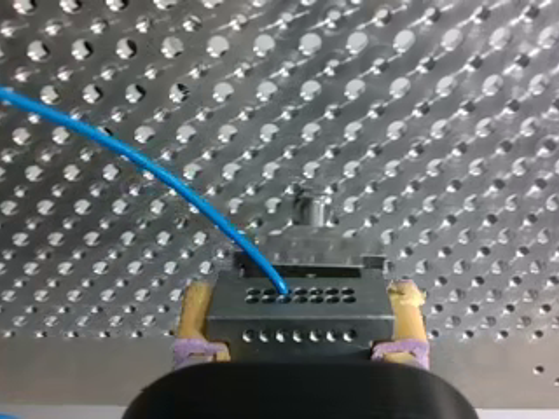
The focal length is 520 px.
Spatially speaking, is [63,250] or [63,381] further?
[63,381]

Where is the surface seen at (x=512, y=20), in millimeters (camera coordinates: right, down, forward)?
(96, -78, 217)

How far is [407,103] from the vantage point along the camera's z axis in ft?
0.782

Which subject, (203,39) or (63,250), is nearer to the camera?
(203,39)

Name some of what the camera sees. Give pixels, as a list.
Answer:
- partly hidden connector (296, 306)

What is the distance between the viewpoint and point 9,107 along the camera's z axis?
0.253 meters

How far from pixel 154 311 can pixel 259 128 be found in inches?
5.27

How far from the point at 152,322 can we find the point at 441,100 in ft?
0.682

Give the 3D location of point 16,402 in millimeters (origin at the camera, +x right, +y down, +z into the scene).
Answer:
(-180, 133, 365)

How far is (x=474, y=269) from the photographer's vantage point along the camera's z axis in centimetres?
28.3

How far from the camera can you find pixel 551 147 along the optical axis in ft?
0.802

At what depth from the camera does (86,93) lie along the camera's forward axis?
0.249 m

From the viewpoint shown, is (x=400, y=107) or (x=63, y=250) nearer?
(x=400, y=107)

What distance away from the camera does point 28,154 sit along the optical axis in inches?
10.43

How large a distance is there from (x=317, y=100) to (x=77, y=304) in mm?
188

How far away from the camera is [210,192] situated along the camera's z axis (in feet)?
0.881

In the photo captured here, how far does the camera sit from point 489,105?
0.236 meters

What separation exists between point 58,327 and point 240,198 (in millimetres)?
150
